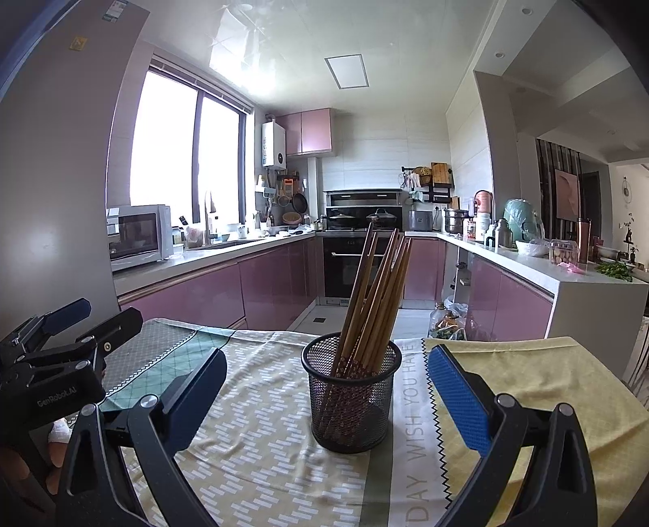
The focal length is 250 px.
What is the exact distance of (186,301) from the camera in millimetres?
887

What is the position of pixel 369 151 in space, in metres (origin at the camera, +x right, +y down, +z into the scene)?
(0.529, -1.568, 2.715)

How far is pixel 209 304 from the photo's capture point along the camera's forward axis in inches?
40.75

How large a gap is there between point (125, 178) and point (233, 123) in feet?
5.14

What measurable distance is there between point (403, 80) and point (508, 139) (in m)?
1.14

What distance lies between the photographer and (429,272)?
236.9 centimetres

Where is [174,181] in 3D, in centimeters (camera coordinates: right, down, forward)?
(-112.8, -73.4, 149.3)

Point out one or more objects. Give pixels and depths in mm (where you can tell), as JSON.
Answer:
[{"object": "black mesh holder", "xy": [352, 391]}, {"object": "patterned tablecloth", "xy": [260, 446], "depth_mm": 209}]

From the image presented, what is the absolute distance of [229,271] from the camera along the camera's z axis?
3.935ft

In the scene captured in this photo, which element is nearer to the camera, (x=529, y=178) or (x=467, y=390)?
(x=467, y=390)

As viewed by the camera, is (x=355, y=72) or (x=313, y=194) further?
(x=313, y=194)

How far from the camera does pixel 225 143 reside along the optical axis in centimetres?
206.6

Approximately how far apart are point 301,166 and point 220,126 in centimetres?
122.9

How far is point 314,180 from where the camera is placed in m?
2.90

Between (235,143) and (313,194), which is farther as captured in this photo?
(313,194)

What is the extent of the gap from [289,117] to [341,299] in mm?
2291

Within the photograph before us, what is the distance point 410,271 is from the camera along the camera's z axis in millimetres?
2412

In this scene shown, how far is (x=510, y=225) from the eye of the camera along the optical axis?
1311mm
